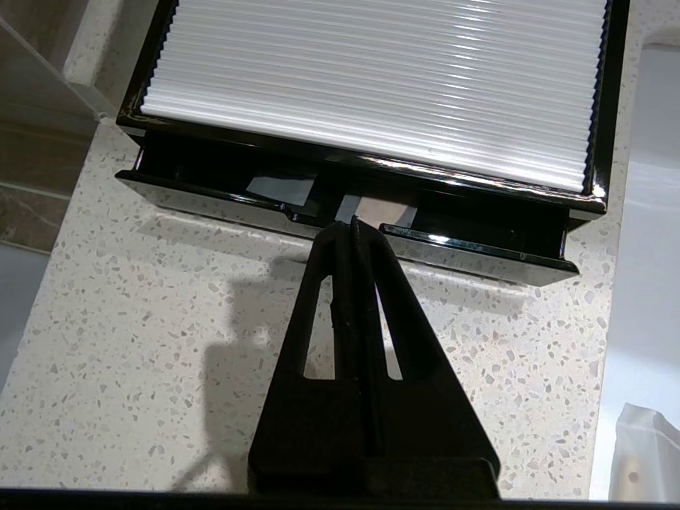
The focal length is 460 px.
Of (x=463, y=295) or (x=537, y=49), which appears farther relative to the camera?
(x=463, y=295)

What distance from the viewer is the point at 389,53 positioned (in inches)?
8.24

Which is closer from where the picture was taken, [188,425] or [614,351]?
[188,425]

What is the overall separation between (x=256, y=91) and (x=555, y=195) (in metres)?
0.136

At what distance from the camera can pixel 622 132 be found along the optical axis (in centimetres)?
27.4

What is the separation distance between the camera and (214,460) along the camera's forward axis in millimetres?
236

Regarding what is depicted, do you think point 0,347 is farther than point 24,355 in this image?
Yes

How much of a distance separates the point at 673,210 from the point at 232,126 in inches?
14.28

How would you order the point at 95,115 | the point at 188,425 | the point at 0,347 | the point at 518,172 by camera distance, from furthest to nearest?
the point at 0,347
the point at 95,115
the point at 188,425
the point at 518,172

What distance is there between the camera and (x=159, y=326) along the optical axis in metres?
0.252

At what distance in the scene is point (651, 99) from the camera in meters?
0.321

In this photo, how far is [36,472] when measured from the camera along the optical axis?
237 millimetres

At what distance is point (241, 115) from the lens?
205 mm

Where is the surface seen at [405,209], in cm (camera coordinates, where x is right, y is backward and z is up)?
(3.2, -23.3, 2.3)

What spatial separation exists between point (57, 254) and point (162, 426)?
0.120 meters

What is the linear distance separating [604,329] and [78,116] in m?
0.333

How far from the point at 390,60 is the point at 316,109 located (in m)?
0.040

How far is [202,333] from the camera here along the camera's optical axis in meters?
0.251

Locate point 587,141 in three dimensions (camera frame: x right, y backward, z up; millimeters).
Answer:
(103, -199, 48)

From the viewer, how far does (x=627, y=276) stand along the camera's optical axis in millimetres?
374

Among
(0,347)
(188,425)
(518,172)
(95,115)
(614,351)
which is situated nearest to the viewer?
(518,172)

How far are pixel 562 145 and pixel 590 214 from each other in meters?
0.031

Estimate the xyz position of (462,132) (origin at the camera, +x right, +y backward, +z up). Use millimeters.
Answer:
(52, -199, 52)
